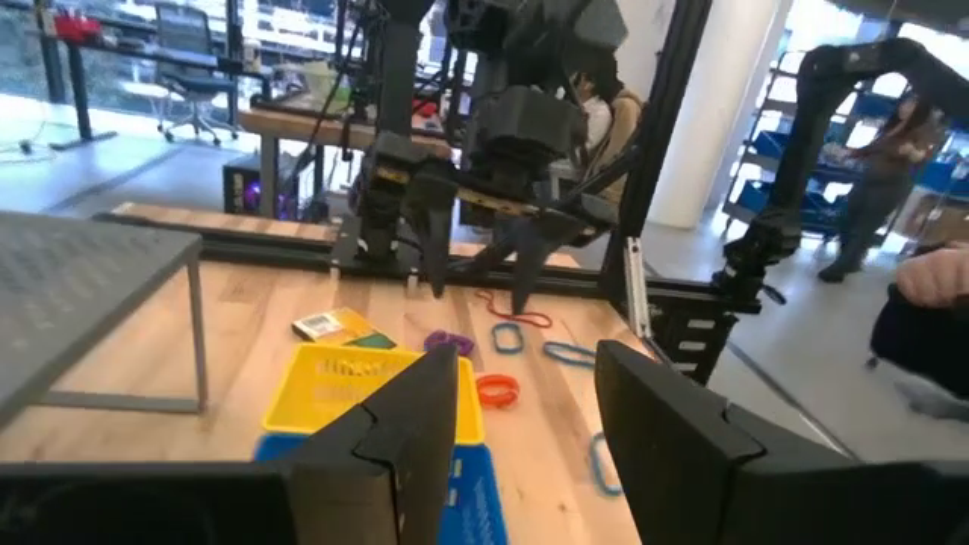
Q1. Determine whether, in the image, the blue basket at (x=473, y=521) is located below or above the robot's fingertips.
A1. below

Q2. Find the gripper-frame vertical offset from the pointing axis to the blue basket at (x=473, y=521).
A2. 21.0 centimetres down

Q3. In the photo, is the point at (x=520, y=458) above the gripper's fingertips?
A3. no

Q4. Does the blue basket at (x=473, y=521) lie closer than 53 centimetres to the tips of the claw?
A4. yes

